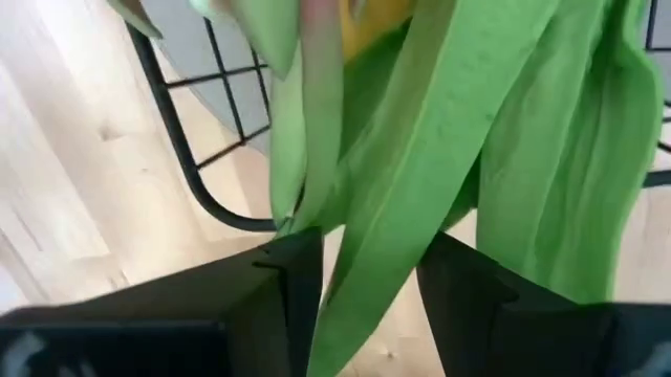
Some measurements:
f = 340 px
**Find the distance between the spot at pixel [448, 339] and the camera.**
3.3 in

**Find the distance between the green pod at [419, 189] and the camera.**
3.5 in

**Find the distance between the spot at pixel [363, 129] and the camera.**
4.2 in

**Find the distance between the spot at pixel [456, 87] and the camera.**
3.3 in

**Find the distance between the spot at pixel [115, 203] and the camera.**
11.0 in

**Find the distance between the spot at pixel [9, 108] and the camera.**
10.2 in

